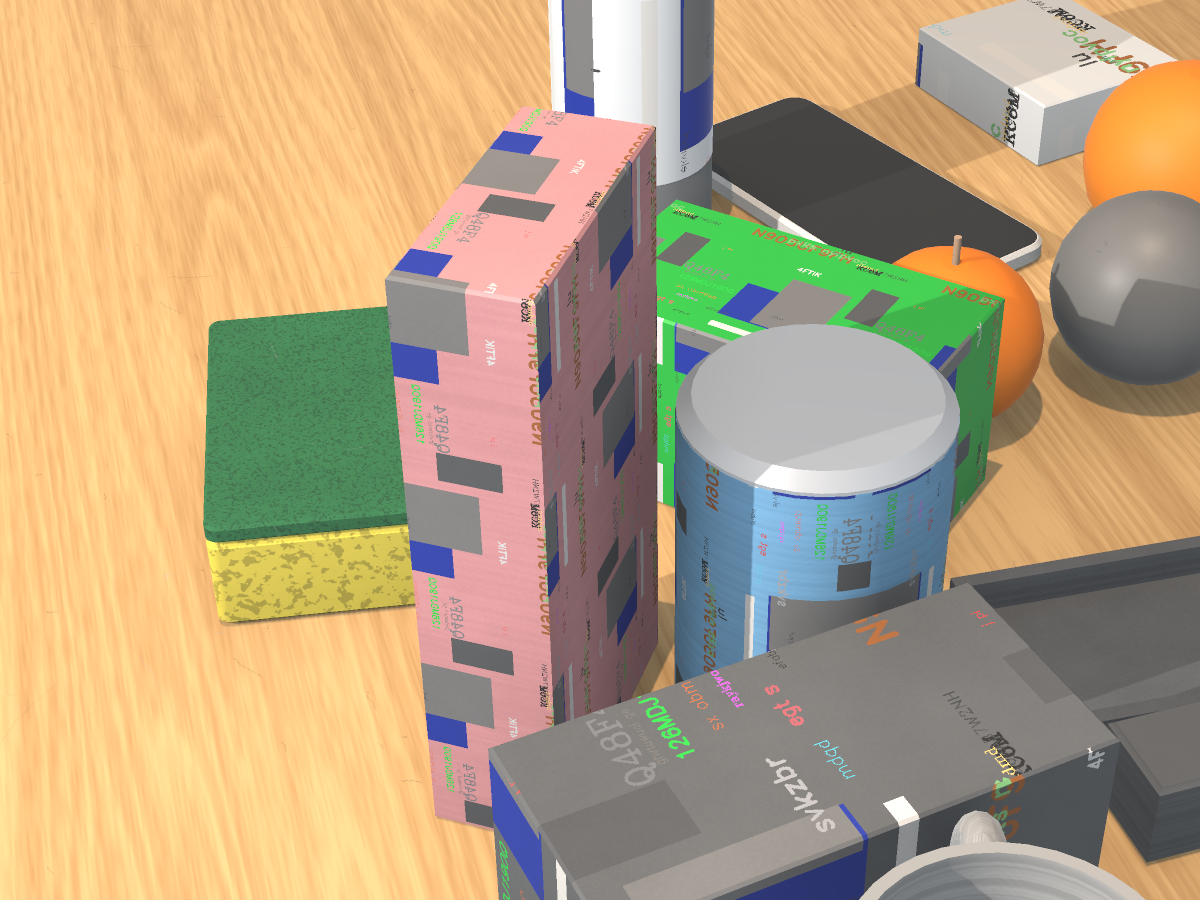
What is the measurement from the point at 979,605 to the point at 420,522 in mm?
143

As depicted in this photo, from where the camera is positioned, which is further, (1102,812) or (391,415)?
(391,415)

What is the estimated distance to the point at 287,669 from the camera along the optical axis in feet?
2.088

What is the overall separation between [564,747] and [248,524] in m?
0.166

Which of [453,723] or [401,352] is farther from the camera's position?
[453,723]

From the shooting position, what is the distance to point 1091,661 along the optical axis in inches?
24.72

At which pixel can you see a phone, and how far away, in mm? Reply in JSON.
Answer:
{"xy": [852, 188], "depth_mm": 841}

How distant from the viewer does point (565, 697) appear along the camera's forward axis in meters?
0.555

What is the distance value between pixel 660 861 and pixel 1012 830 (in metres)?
0.089

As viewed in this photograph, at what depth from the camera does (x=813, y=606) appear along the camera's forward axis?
1.804 ft

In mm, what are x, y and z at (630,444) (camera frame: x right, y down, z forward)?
(8, -1, 570)

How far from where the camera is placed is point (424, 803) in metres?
0.592

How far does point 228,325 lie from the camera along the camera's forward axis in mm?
716

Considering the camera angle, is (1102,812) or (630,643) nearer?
(1102,812)

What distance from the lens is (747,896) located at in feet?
1.549

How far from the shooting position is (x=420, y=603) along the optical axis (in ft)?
1.770

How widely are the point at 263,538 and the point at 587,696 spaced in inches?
4.75

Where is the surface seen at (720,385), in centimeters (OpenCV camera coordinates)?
(3.2, -1.7, 55.9)
